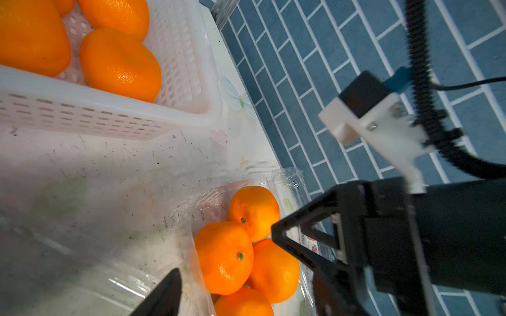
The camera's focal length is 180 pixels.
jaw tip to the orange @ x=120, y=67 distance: 8 in
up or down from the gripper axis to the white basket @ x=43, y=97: up
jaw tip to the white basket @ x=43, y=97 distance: 6 in
